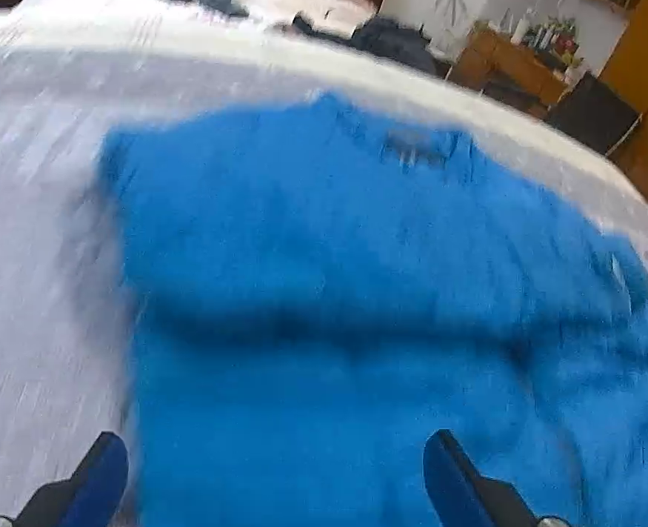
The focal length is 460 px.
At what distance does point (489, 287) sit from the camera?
0.266 m

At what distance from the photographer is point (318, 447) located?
0.583ft

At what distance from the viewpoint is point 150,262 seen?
19.5 centimetres

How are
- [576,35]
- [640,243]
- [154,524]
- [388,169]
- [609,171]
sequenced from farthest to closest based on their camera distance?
[576,35] > [609,171] > [640,243] > [388,169] > [154,524]

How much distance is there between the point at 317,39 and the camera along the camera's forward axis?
1024 millimetres

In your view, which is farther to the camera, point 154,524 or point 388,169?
point 388,169

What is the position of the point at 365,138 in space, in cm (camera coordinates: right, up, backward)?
(3.9, 11.5, -40.7)

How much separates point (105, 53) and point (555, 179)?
607mm

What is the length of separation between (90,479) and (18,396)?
0.120 m

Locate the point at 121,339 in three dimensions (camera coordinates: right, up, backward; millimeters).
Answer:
(-99, -35, -206)

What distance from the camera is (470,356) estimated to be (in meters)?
0.246

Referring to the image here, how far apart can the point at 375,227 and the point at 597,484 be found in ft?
0.660

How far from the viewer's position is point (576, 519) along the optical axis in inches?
7.55

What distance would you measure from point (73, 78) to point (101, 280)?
0.269 meters

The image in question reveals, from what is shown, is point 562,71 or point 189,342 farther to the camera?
point 562,71

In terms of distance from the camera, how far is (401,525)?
16.2cm

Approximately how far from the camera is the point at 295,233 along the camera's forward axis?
231mm
